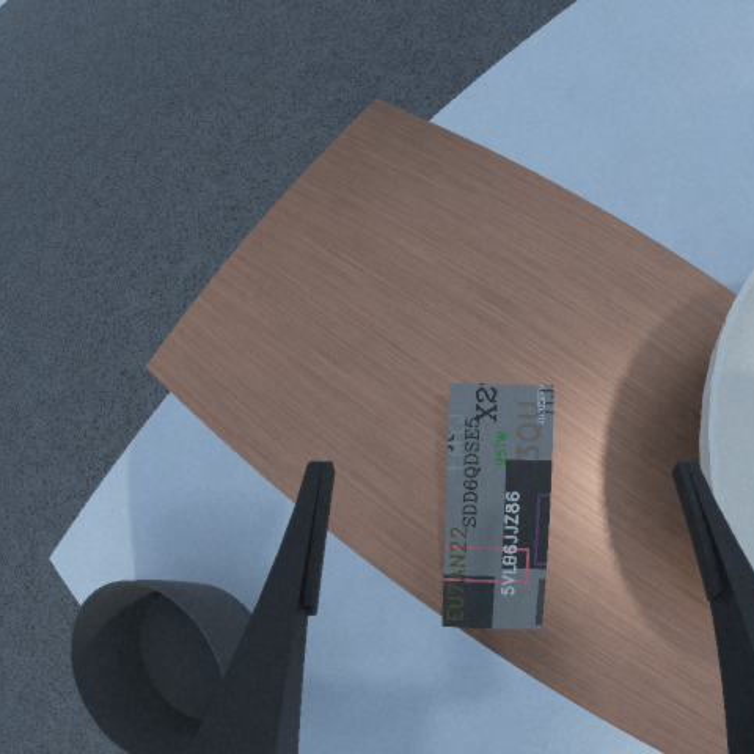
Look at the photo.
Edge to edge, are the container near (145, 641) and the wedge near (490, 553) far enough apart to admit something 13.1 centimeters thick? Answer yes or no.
no

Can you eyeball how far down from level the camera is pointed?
71 deg

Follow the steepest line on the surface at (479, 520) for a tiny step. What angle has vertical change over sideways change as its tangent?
11 deg

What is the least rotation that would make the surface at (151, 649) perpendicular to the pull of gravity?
0 deg

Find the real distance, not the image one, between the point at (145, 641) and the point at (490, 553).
18.9 centimeters

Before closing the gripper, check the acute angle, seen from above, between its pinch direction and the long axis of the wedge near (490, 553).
88 deg

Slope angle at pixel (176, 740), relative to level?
85 deg

